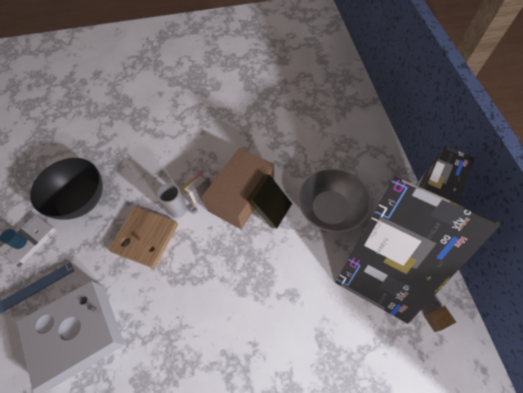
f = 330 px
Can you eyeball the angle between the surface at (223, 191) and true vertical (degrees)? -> Approx. 90°
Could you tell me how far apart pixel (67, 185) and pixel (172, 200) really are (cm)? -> Approx. 22 cm
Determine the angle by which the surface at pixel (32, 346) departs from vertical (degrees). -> Approx. 90°
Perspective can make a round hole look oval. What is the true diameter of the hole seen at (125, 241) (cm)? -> Approx. 2 cm
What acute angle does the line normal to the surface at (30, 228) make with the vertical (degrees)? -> Approx. 1°
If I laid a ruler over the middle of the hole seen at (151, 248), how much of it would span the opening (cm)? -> Approx. 1 cm
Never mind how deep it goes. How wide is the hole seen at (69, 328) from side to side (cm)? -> Approx. 3 cm
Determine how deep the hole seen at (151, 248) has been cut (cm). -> Approx. 1 cm
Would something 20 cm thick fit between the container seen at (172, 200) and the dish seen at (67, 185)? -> No
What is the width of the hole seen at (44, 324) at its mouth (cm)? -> Approx. 3 cm
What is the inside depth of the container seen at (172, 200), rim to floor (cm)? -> Approx. 6 cm
